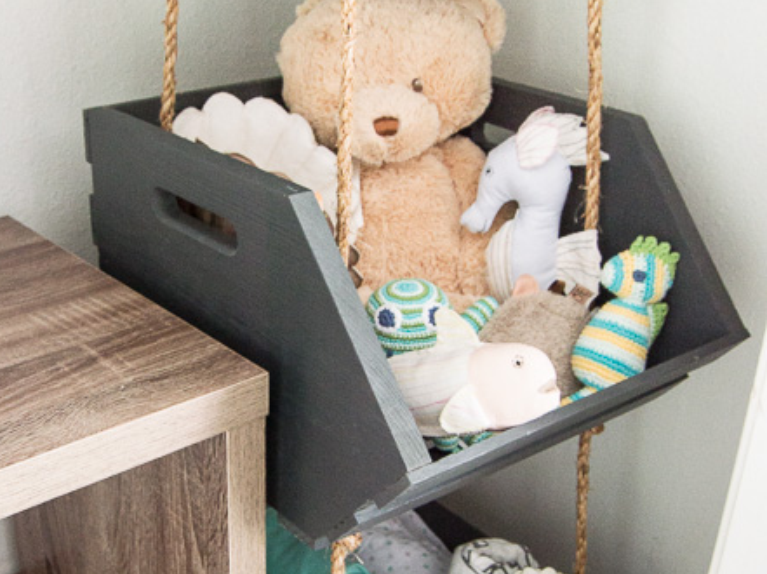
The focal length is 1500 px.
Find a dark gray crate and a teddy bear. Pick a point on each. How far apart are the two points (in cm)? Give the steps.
Dark gray crate: at (326, 317), depth ≈ 96.7 cm
Teddy bear: at (404, 122), depth ≈ 121.8 cm
Gap in the image plane ≈ 17.8 cm
Depth gap = 121.8 − 96.7 = 25.1 cm
Total distance = √(gap in the image plane² + depth gap²) = √(17.8² + 25.1²) = 30.8 cm
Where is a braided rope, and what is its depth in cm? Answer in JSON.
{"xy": [171, 23], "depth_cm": 113.8}
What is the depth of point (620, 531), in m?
1.41
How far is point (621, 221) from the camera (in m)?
1.25
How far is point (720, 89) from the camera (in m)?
1.21
